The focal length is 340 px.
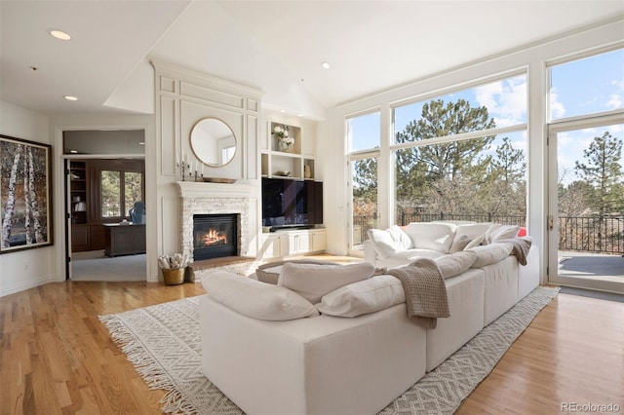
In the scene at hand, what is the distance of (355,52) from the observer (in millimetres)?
5695

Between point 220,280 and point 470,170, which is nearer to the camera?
point 220,280

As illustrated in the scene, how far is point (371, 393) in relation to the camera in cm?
171

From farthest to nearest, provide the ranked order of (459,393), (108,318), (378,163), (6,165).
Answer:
(378,163) > (6,165) > (108,318) > (459,393)

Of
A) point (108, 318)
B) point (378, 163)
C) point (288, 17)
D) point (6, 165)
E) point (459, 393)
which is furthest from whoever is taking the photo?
point (378, 163)

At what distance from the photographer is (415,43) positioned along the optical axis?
521cm

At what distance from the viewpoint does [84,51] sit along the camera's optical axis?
2.99 m

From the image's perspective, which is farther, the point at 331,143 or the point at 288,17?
the point at 331,143

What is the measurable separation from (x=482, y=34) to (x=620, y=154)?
2.36m

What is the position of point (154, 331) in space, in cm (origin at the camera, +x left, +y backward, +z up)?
(142, -305, -112)

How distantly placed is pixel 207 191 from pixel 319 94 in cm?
337

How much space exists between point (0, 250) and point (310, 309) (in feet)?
15.6

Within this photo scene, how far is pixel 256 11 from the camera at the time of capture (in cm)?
519

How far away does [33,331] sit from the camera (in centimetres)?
306

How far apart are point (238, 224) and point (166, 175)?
148cm

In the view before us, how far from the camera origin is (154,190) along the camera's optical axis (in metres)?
4.97

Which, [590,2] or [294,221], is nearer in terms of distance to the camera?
[590,2]

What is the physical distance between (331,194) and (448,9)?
4056 mm

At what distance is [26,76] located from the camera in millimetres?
3525

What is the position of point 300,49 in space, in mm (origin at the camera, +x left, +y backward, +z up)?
(197, -5941, 2779)

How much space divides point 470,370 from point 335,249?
17.2 ft

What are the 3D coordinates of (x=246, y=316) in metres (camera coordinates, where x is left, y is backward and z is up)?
(0.35, -1.79, -0.58)

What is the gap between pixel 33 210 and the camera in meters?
4.76
